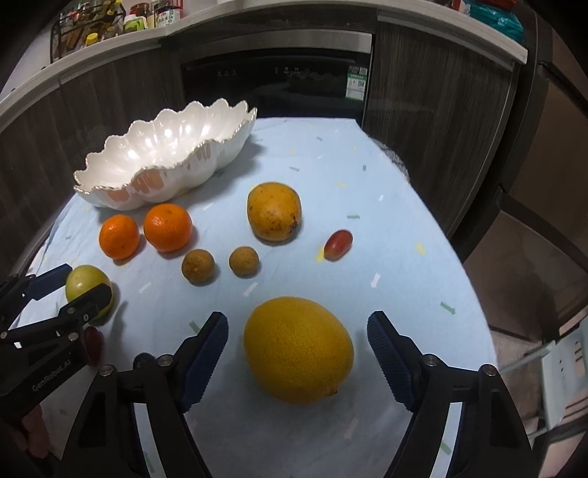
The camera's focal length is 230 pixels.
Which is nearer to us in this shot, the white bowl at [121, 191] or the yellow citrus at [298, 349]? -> yellow citrus
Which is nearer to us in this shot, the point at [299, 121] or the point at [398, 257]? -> point at [398, 257]
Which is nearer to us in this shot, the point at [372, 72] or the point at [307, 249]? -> point at [307, 249]
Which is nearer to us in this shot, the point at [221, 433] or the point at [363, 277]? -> point at [221, 433]
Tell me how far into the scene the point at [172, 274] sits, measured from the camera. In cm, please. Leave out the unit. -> 17.1
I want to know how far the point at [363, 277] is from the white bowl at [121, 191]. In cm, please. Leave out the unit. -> 23.7
